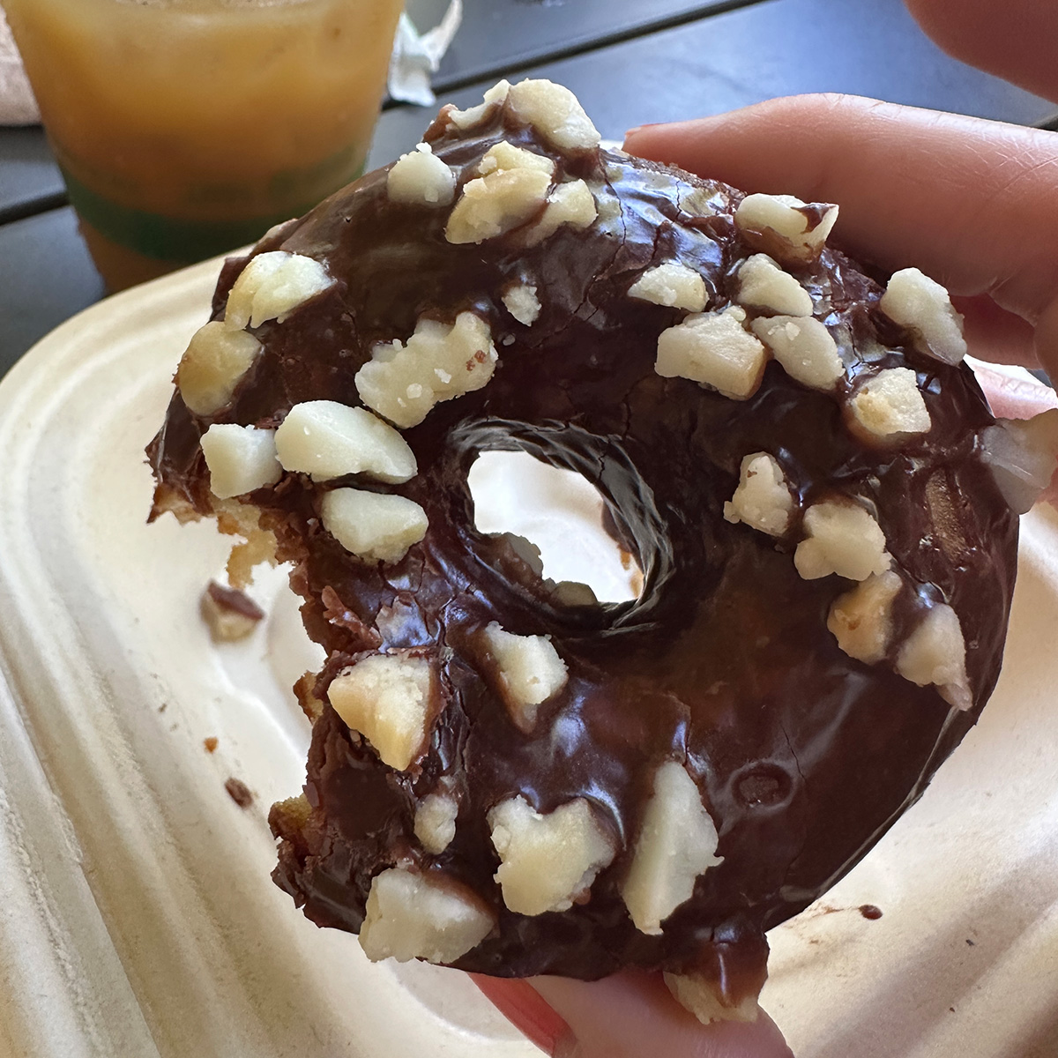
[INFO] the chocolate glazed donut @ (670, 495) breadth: 0.09 m
